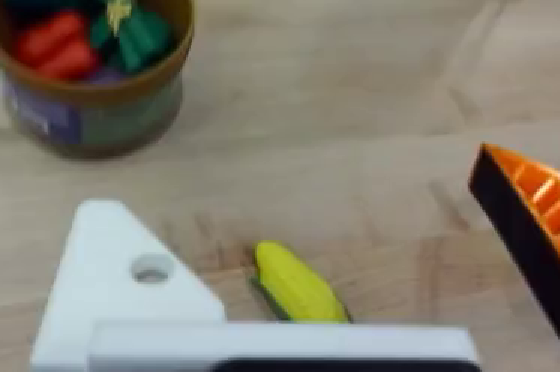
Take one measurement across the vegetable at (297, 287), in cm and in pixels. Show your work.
Actual size ≈ 3.8 cm
Opposite edges: (274, 310), (315, 270)
Apparent size = √((315 − 274)² + (310 − 270)²) = 57 px
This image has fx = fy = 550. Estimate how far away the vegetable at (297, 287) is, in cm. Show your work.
Depth = focal length × actual size / apparent size = 550 × 3.8 / 57 = 36.7 cm
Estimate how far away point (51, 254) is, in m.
0.370
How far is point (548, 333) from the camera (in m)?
0.394
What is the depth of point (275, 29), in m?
0.519
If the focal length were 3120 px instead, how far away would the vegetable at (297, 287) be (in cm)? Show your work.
Depth = focal length × actual size / apparent size = 3120 × 3.8 / 57 = 208.0 cm
